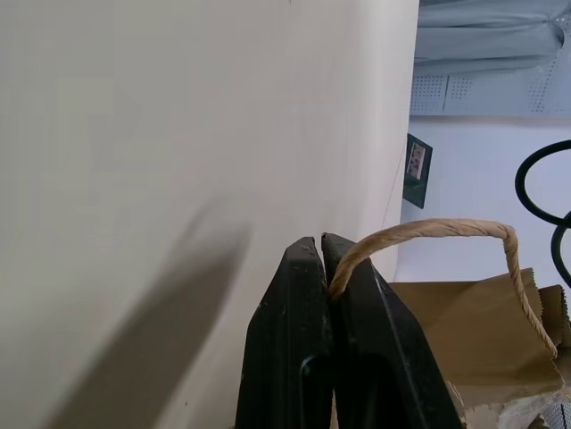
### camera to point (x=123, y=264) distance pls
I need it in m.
0.083

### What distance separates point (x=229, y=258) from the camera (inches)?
4.7

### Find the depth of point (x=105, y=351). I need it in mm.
81

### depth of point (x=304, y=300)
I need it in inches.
2.6

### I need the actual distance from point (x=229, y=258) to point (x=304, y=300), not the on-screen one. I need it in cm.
5.8

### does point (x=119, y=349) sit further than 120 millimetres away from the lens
No

